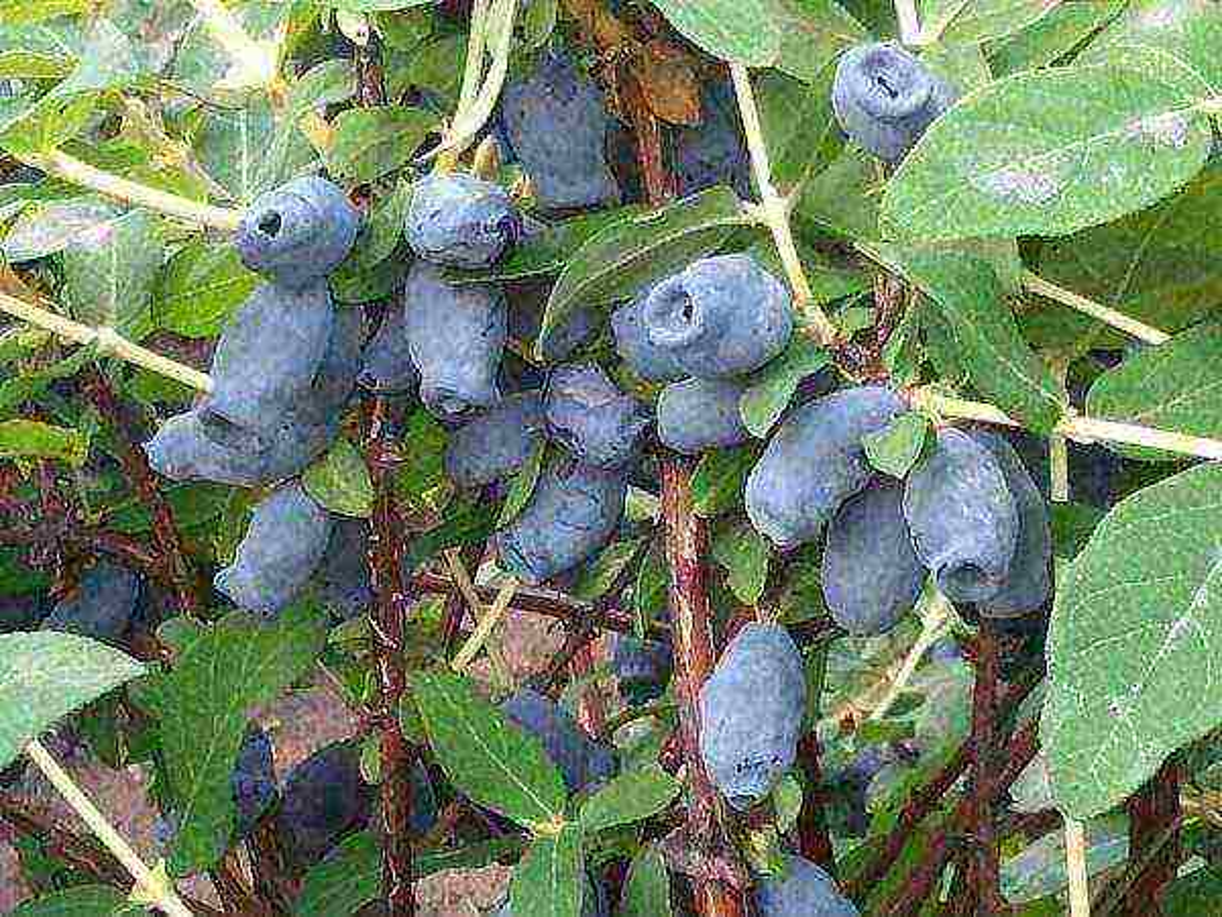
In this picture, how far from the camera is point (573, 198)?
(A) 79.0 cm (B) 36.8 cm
(B) 36.8 cm
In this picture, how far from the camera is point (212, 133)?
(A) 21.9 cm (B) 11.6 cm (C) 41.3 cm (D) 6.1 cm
(C) 41.3 cm
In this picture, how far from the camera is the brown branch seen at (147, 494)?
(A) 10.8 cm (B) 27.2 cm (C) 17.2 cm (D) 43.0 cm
(D) 43.0 cm
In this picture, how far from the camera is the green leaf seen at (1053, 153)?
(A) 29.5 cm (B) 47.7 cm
(A) 29.5 cm
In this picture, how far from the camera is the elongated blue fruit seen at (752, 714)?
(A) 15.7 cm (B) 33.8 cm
(B) 33.8 cm
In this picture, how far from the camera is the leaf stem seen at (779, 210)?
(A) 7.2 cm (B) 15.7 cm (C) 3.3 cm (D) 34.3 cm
(D) 34.3 cm
